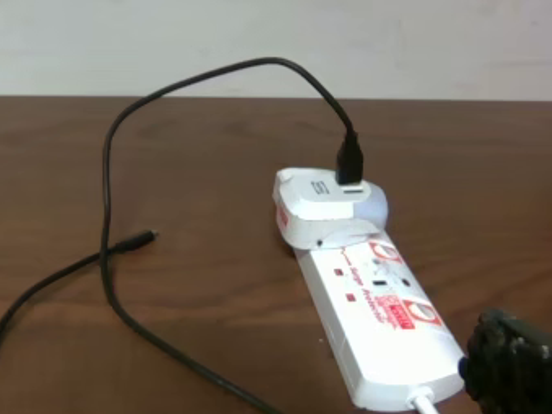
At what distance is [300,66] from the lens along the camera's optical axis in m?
0.599

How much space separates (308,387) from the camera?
0.976 ft

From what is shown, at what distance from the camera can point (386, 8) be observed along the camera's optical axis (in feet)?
1.912

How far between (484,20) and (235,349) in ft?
1.588

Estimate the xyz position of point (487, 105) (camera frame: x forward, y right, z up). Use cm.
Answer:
(67.0, 24.6, 12.2)

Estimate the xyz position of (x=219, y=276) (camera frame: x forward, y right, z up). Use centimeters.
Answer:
(36.1, -4.0, -4.7)

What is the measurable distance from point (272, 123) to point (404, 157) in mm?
136

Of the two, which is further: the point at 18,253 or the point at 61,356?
the point at 18,253

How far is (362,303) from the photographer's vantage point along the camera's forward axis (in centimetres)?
32.4

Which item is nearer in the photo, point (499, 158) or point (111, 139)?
point (111, 139)

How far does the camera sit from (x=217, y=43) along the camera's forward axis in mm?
566

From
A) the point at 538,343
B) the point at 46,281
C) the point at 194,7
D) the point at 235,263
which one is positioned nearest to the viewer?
the point at 538,343

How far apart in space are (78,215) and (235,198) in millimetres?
128

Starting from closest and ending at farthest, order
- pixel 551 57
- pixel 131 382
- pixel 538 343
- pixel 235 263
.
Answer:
pixel 538 343 < pixel 131 382 < pixel 235 263 < pixel 551 57

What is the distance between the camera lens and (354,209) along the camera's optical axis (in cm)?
35.7

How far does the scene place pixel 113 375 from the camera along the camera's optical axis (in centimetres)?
28.2

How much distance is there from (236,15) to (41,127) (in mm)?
237

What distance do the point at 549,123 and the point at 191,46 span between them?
0.411 meters

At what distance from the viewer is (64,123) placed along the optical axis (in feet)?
1.683

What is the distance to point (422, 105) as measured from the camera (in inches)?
25.62

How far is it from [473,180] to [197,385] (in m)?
0.338

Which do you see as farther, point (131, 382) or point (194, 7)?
point (194, 7)

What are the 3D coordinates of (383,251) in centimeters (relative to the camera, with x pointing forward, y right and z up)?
(36.4, 6.8, -2.9)
